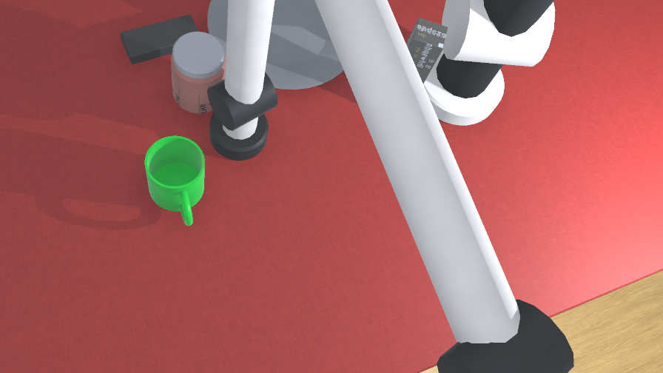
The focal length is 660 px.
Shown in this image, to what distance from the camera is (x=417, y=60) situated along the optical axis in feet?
2.86

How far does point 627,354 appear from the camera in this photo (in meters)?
1.73

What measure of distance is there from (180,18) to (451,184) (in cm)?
67.0

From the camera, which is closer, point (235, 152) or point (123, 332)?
point (123, 332)

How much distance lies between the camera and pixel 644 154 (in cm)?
106.5

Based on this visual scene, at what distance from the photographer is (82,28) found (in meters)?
0.97

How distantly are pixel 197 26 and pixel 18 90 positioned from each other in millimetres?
272

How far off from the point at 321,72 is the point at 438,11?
253 mm

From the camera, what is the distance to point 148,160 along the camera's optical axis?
83.3 centimetres

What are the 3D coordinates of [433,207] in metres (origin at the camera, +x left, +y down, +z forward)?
(-0.068, 0.014, 0.438)

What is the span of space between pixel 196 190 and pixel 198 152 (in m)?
0.05

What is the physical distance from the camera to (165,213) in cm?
87.8

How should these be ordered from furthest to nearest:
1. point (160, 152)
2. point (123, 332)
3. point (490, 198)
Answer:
1. point (490, 198)
2. point (160, 152)
3. point (123, 332)

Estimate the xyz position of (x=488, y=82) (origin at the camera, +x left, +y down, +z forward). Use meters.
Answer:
(-0.234, -0.155, 0.982)

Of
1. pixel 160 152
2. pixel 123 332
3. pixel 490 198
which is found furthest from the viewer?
pixel 490 198

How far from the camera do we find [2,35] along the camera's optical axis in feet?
3.08

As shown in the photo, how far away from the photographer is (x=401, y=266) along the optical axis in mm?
909

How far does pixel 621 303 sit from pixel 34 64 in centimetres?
155.9

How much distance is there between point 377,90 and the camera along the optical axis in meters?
0.45

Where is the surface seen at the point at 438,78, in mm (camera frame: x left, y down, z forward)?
(-163, -164, 1004)

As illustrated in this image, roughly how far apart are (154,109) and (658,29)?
0.89 metres

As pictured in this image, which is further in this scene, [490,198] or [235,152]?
[490,198]

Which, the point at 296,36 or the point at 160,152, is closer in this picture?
the point at 160,152
